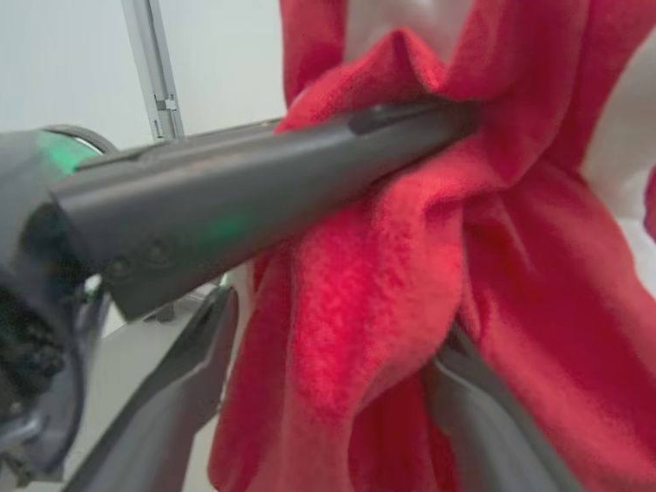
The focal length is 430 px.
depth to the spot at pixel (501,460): 6.5 centimetres.
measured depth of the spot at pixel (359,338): 8.4 centimetres.
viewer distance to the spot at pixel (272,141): 8.0 centimetres.
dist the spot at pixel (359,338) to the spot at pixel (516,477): 3.5 centimetres.
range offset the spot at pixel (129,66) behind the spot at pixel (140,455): 73.3 centimetres.
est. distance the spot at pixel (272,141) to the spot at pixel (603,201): 7.2 centimetres.
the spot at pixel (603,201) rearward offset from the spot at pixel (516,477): 3.3 centimetres.
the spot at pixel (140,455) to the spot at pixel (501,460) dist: 5.6 centimetres.
